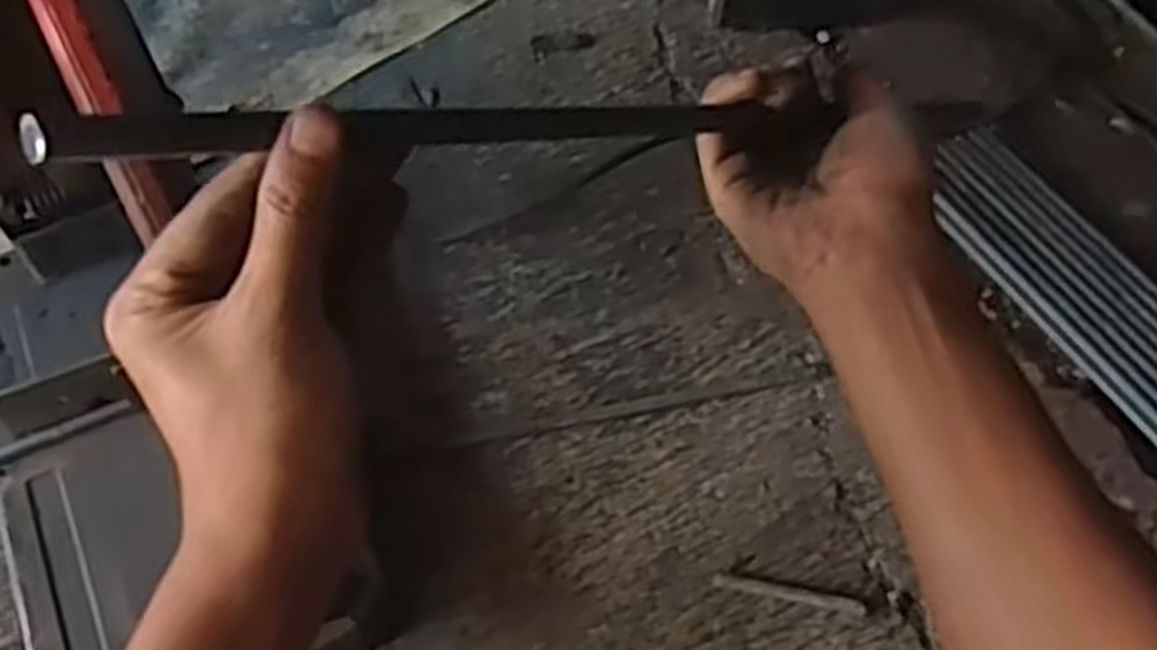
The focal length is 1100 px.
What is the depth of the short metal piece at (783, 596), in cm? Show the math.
Opposite edges: (713, 579), (869, 610)
True span ≈ 12.2 cm
Apparent span = √((869 - 713)² + (610 - 579)²) = 159 px
Distance from the camera = focal length · true span / apparent span = 1100 · 12.2 / 159 = 84.4 cm
